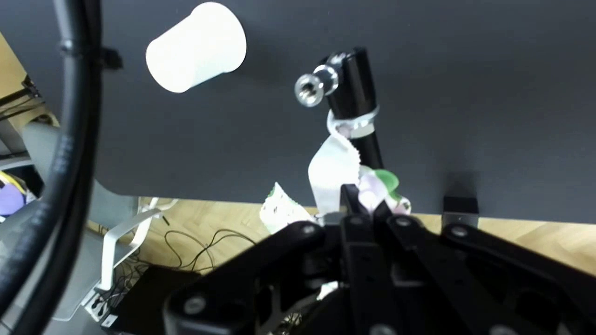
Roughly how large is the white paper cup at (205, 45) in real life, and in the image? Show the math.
Actual span ~ 13.5 cm
Edges: (157, 82), (238, 20)
Apparent span = sqrt((238 - 157)**2 + (82 - 20)**2) = 102 px
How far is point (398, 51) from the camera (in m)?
0.407
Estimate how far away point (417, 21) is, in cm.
38.2
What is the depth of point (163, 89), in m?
0.554
